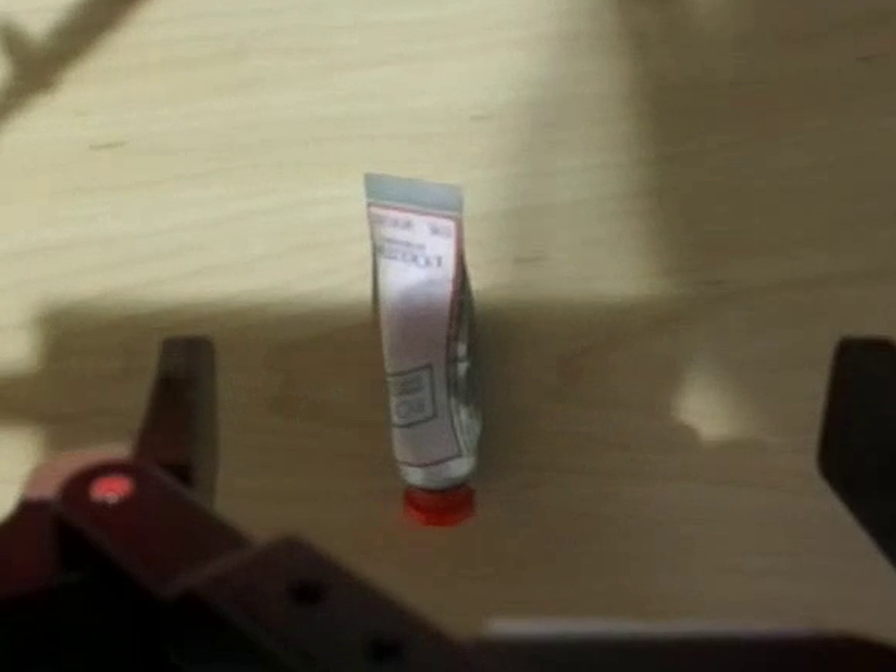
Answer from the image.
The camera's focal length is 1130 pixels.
A gripper closing on the small tube at pixel (422, 345) needs an opening of about 2.1 centimeters.
Taking its longest dimension, the small tube at pixel (422, 345) measures about 8.2 centimeters.
The distance between the lens and the small tube at pixel (422, 345) is 24.5 centimeters.
